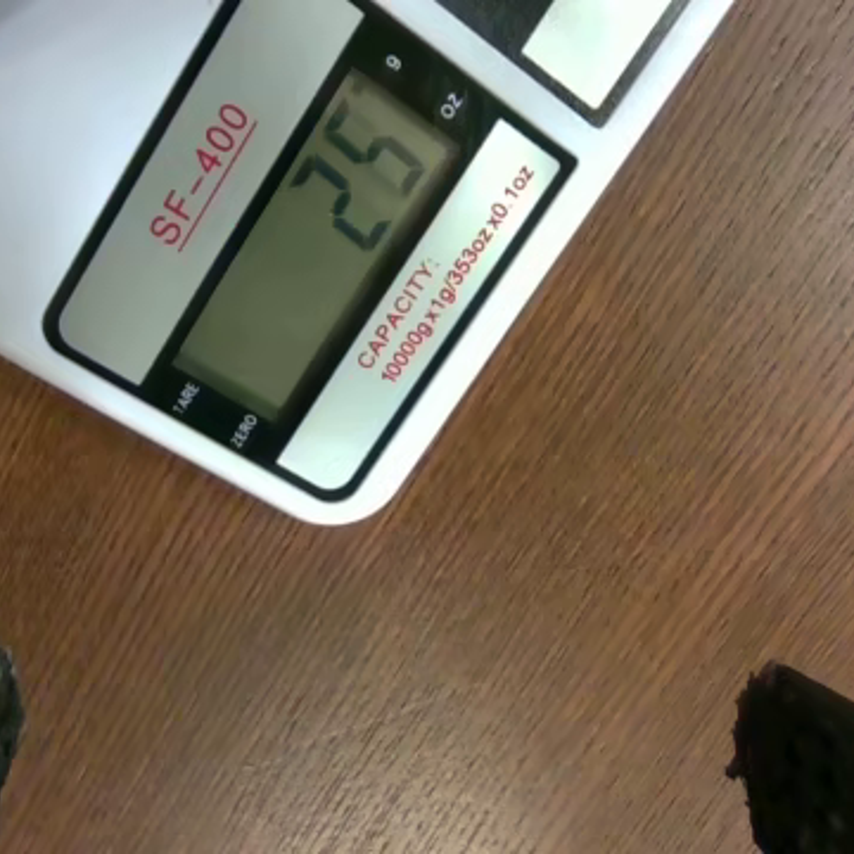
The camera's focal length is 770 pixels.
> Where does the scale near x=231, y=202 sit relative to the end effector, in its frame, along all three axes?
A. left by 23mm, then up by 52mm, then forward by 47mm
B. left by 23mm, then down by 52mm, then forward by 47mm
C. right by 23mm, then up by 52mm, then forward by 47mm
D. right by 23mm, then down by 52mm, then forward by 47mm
A.
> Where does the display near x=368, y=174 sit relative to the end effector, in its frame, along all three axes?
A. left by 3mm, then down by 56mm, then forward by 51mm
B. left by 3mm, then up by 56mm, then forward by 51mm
B.
